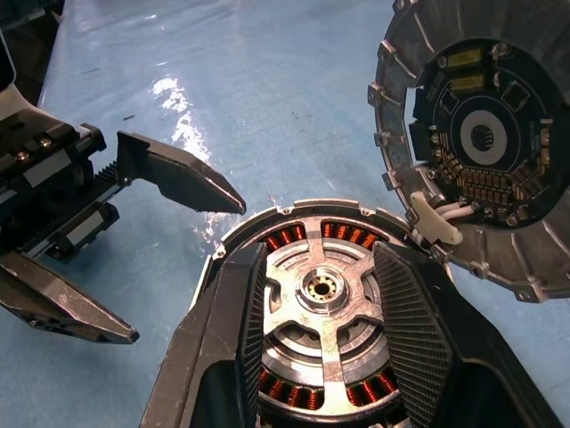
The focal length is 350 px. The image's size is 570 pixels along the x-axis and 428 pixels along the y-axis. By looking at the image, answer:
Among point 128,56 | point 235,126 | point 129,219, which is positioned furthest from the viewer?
point 128,56

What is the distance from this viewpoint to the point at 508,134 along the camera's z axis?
0.09m

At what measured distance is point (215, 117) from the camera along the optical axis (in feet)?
0.89

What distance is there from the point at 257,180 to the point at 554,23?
16.7 centimetres

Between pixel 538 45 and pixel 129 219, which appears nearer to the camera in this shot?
pixel 538 45

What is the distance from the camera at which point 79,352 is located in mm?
157

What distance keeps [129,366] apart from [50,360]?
0.04 m

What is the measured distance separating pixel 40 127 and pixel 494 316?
206 millimetres

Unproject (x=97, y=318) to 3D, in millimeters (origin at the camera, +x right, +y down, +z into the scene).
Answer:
(-58, 33, 112)

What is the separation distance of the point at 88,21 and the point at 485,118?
21.40 inches

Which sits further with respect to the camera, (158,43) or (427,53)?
(158,43)

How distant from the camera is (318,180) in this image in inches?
8.41

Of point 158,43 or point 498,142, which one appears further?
point 158,43

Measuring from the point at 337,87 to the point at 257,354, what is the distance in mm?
253

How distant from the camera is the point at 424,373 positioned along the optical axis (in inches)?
2.65

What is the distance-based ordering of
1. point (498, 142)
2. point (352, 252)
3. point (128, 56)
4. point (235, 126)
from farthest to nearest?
1. point (128, 56)
2. point (235, 126)
3. point (352, 252)
4. point (498, 142)

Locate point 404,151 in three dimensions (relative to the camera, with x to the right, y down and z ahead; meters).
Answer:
(0.044, -0.023, 0.124)

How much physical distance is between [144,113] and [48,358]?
0.20 meters

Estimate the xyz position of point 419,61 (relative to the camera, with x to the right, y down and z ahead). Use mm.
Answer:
(41, -45, 101)

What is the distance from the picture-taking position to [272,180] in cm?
21.9

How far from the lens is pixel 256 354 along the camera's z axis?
0.07 meters

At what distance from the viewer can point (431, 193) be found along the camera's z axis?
0.12 meters

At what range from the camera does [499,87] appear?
86 mm
